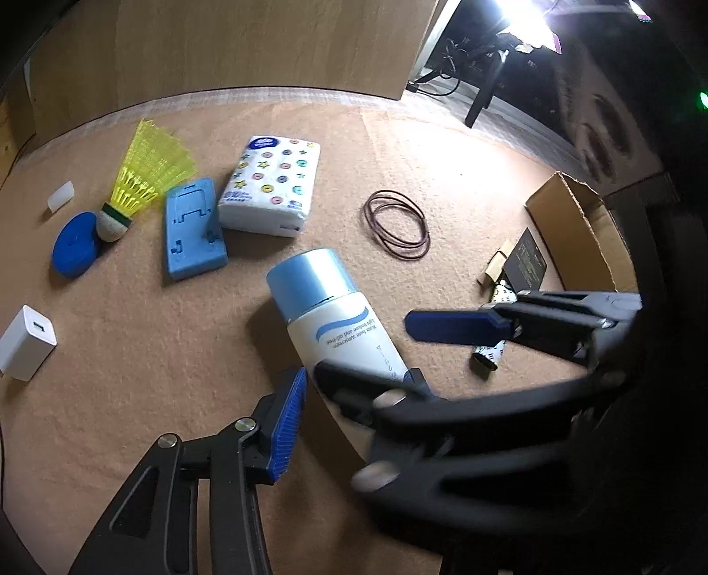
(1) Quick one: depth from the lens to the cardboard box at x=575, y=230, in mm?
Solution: ~213 mm
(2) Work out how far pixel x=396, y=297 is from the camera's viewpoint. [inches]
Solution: ~7.0 in
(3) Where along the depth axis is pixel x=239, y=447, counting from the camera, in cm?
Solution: ~6.8 cm
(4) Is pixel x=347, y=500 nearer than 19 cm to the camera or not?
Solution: yes
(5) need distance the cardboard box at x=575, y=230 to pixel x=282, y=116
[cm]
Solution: ~33.0 cm
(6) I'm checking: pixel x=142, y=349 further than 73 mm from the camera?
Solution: yes
